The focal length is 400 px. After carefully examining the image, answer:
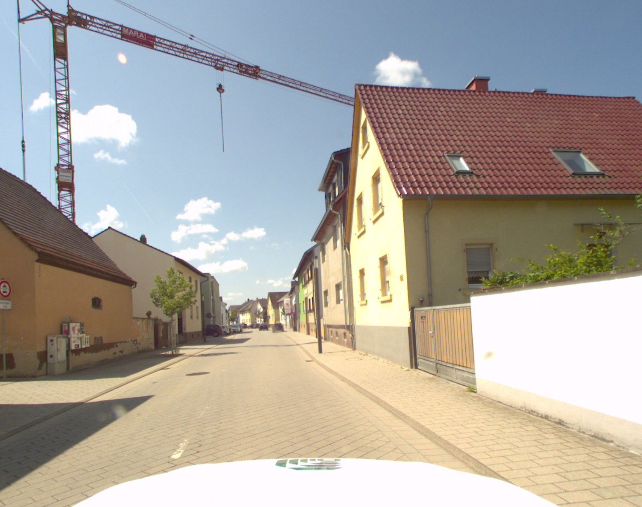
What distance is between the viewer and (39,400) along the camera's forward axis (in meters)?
8.55

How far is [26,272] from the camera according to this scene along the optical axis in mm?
13331

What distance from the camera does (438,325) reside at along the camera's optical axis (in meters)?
9.36

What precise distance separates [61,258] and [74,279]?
169cm

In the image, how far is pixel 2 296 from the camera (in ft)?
42.2

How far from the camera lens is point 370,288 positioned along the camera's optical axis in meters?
15.5

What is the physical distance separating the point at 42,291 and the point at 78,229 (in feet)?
33.8

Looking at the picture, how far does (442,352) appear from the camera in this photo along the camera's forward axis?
908cm

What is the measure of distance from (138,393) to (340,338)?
14.2 m

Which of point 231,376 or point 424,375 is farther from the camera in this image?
point 231,376

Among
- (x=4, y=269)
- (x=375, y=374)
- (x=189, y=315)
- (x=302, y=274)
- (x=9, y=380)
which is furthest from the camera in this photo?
(x=302, y=274)

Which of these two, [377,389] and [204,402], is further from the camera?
[377,389]

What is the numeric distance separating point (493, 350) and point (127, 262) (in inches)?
1271

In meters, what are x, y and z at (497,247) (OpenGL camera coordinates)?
(5.23, 0.12, -12.24)

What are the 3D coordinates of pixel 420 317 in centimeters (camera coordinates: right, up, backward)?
(271, -174, -1090)

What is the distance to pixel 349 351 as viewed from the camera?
17.8 m

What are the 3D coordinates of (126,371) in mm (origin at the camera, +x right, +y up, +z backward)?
(-7193, -4321, -14143)

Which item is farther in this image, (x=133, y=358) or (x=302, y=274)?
(x=302, y=274)

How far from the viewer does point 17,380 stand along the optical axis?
39.8 feet

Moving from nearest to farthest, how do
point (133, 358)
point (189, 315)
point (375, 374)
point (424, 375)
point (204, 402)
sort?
point (204, 402), point (424, 375), point (375, 374), point (133, 358), point (189, 315)

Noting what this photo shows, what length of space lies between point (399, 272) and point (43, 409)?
951cm

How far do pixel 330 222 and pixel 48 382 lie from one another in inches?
610

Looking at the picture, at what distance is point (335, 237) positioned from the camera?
893 inches
